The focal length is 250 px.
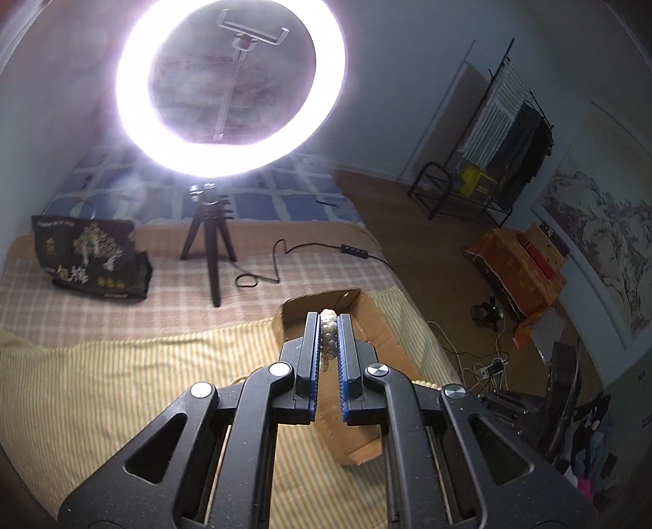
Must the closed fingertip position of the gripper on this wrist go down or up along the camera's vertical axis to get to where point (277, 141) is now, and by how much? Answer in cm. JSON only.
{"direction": "up", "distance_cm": 17.8}

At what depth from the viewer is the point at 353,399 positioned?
7.3 centimetres

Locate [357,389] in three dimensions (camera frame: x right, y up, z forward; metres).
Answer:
(0.011, -0.045, 0.076)

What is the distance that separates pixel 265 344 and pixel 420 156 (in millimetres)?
2201

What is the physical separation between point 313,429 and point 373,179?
198.5 centimetres

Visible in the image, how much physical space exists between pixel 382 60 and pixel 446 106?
769 millimetres

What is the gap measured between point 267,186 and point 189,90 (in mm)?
554

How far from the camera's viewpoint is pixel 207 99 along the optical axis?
21.6 centimetres

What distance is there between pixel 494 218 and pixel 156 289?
3.54 m

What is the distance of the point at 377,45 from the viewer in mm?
1189

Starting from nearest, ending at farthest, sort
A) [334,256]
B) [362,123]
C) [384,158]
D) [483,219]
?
1. [334,256]
2. [362,123]
3. [384,158]
4. [483,219]

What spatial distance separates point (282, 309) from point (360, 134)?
1.72 meters

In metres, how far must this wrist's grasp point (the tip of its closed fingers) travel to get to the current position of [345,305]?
0.34

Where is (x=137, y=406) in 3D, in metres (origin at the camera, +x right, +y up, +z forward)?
(-0.258, -0.205, 0.222)

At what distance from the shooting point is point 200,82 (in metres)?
0.20

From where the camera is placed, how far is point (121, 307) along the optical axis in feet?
1.01

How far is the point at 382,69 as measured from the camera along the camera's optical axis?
1345 mm

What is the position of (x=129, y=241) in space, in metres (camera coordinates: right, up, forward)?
(-0.279, 0.022, 0.276)

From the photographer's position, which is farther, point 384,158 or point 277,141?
point 384,158

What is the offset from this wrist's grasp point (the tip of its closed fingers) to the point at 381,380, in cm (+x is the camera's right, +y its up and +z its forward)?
(1.9, -0.7, -5.5)

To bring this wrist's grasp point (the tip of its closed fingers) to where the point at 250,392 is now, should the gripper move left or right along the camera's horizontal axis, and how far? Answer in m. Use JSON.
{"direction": "left", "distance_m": 0.023}

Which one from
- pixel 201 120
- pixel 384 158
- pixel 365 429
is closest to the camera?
pixel 201 120

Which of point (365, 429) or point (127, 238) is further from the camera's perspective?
point (365, 429)

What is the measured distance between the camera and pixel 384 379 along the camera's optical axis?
76 millimetres

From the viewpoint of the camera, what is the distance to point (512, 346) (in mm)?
1117

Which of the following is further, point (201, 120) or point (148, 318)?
point (148, 318)

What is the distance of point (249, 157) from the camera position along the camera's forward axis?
0.944 ft
